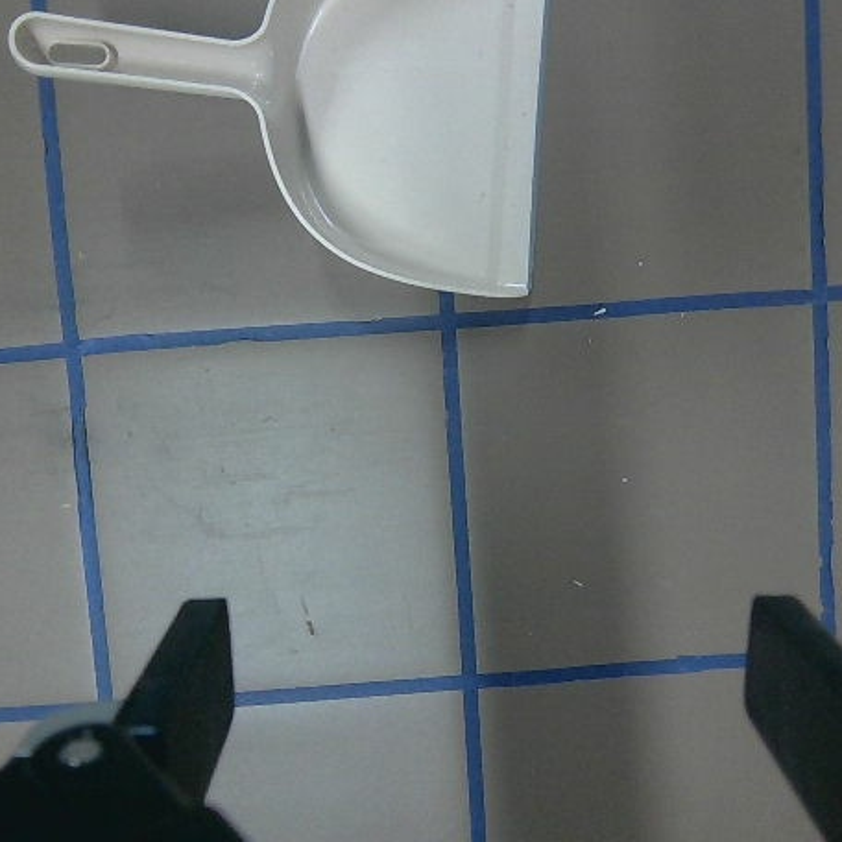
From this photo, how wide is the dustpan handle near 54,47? 30 mm
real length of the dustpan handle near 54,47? 131 mm
